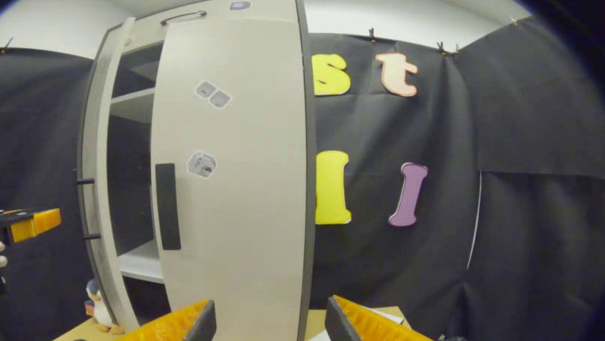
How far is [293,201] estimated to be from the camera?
0.391m

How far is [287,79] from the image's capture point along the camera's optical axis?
1.279ft

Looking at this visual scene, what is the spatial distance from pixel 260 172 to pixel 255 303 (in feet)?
0.917

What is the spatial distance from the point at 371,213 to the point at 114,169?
922 millimetres

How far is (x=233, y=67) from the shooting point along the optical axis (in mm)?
383

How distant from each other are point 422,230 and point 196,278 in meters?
0.929

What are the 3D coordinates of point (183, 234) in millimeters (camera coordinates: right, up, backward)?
(-203, -121, -361)

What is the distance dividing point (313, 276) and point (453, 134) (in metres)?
0.960

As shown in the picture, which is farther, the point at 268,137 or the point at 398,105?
the point at 398,105

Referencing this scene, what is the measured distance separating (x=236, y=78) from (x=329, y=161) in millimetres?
623

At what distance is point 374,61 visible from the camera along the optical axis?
3.095ft

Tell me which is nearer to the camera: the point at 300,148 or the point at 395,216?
the point at 300,148

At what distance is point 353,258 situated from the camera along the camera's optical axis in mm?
947

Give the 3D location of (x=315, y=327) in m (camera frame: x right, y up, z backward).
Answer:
(0.072, -0.620, -0.681)

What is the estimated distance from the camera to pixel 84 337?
32.2cm

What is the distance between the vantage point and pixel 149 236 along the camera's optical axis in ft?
2.098

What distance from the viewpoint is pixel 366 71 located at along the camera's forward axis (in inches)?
37.25

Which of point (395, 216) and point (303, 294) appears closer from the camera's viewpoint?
point (303, 294)

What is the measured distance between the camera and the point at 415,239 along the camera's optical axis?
3.079 ft

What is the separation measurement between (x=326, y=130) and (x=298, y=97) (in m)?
0.573

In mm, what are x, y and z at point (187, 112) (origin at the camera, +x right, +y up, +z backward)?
(-191, 121, -371)
